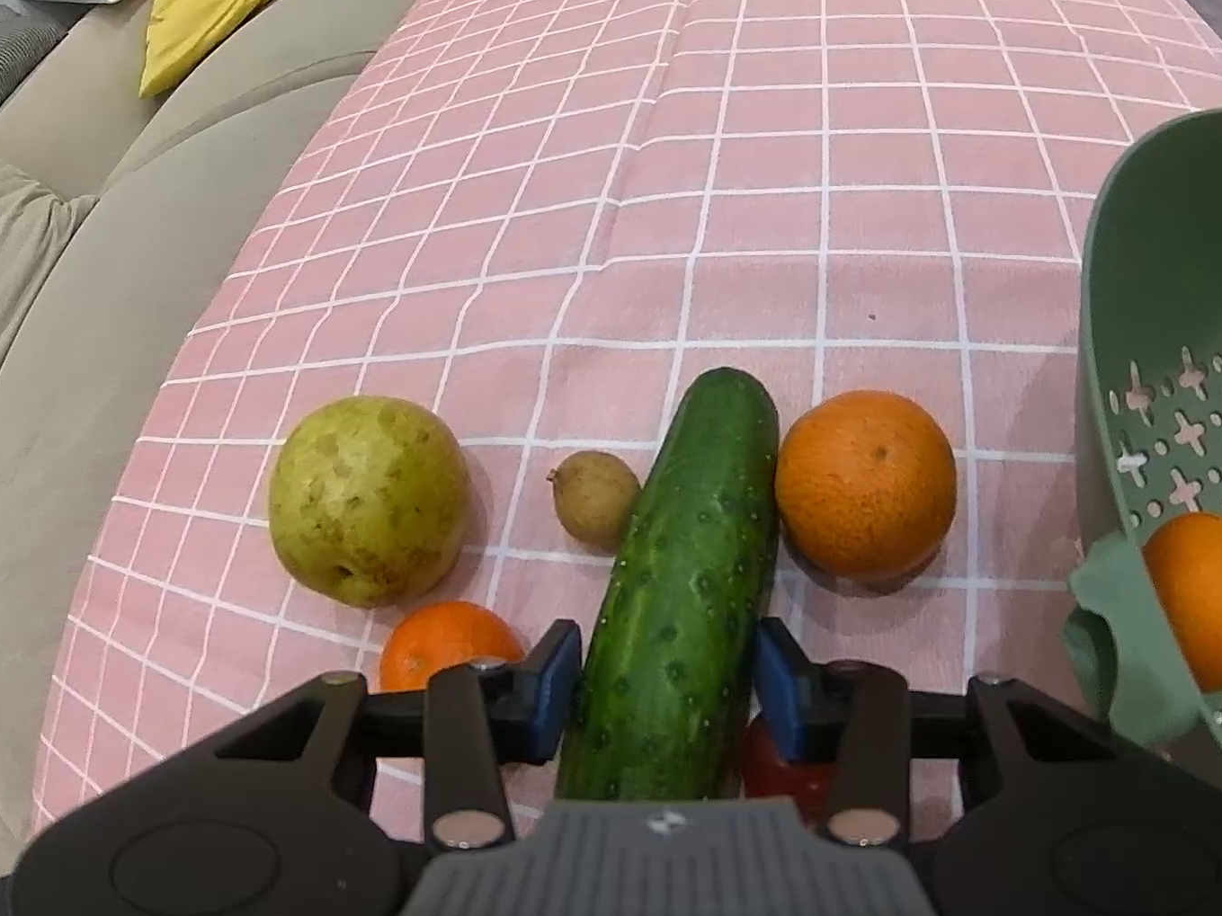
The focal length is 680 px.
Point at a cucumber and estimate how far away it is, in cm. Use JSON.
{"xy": [660, 703], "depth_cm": 11.7}
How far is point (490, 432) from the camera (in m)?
0.23
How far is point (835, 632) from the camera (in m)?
0.17
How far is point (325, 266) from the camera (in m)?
0.32
